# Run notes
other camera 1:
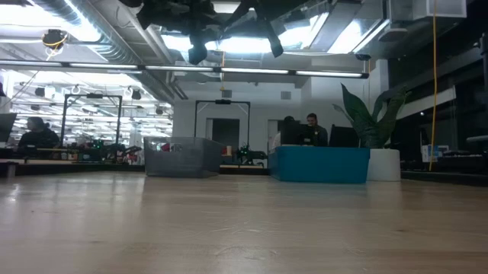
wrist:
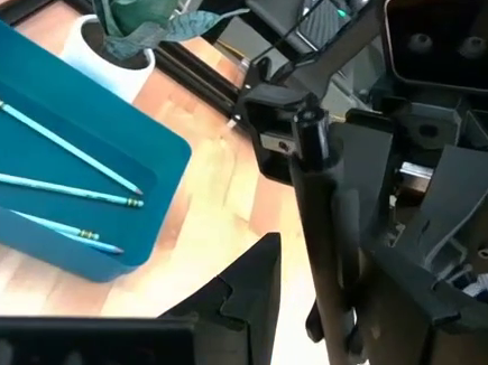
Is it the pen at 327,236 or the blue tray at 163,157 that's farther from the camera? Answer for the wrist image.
The blue tray
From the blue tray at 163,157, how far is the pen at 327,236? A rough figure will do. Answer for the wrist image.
416 mm
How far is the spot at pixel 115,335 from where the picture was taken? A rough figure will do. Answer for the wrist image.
36 mm
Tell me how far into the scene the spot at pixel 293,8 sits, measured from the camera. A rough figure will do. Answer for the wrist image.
985 mm
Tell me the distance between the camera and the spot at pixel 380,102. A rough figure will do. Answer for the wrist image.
154 mm
